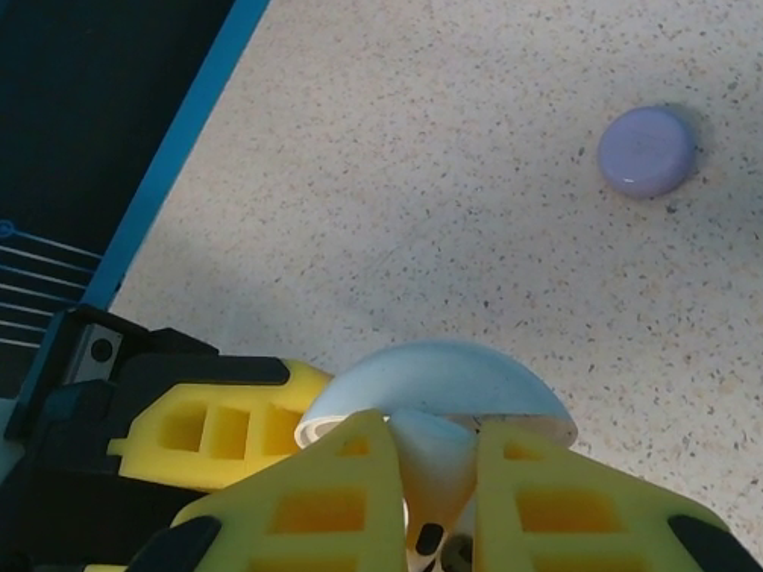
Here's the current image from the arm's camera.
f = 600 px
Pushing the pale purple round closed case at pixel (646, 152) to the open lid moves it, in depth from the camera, closer
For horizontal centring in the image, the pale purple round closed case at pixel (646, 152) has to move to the left.
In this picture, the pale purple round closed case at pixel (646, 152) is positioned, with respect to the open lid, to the right.
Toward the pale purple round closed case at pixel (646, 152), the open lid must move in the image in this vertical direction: up.
